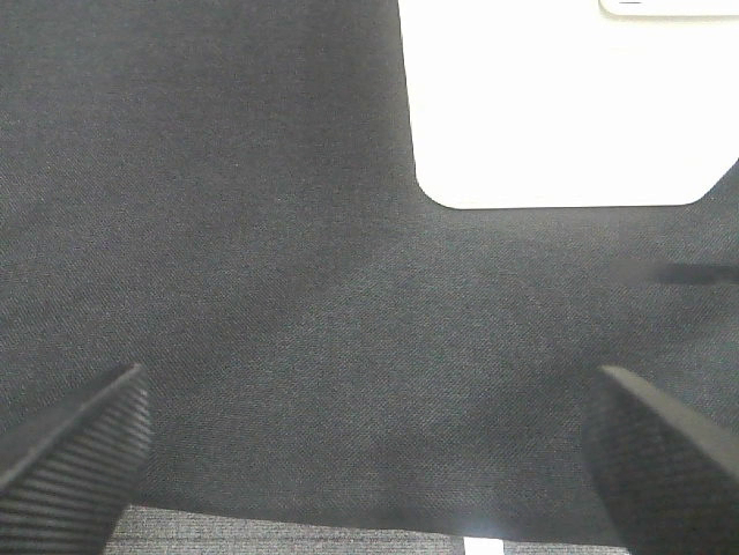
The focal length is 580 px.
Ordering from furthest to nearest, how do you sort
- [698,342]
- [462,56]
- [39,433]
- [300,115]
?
[300,115]
[698,342]
[462,56]
[39,433]

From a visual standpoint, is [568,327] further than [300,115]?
No

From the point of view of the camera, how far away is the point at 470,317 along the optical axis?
368mm

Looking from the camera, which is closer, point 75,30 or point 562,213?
point 562,213

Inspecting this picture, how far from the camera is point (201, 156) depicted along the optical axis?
1.474 feet

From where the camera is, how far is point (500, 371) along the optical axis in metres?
0.35

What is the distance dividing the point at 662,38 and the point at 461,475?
24.0 cm

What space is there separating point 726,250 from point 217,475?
1.156ft

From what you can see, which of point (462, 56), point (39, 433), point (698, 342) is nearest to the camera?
point (39, 433)

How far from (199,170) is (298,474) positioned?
0.24m

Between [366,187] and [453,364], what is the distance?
0.496 ft

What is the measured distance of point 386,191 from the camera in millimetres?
427

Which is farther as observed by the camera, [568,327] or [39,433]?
[568,327]

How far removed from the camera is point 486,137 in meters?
0.34

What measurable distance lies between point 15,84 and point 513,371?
0.47 metres

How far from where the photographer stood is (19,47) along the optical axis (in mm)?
523

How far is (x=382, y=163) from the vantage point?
1.455 ft

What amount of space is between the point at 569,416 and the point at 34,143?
436 millimetres

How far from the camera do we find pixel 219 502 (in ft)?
1.01

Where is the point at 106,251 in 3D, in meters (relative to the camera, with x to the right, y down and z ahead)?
(-0.180, -0.004, 0.399)

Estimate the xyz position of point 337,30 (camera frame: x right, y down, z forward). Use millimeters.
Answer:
(-30, -209, 536)

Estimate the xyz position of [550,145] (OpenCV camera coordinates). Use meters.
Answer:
(0.108, -0.067, 0.347)

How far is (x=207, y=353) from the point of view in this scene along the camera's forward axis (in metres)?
0.36
